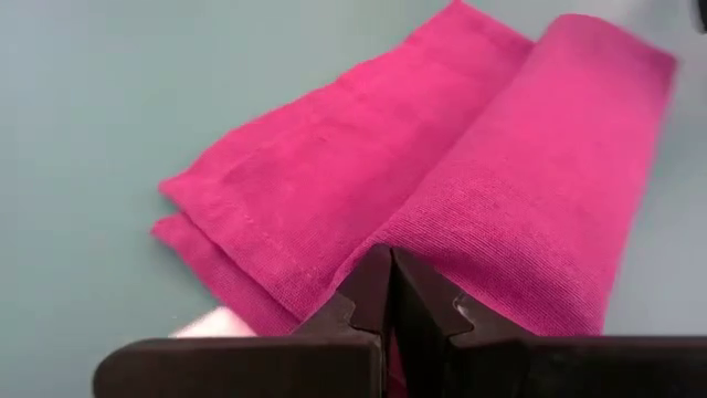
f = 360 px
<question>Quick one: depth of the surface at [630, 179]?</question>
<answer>About 139 millimeters</answer>
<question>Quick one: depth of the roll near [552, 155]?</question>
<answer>About 135 millimeters</answer>
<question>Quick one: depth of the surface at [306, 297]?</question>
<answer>About 117 millimeters</answer>
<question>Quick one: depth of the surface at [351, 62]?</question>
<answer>About 181 millimeters</answer>
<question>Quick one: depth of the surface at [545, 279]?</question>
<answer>About 107 millimeters</answer>
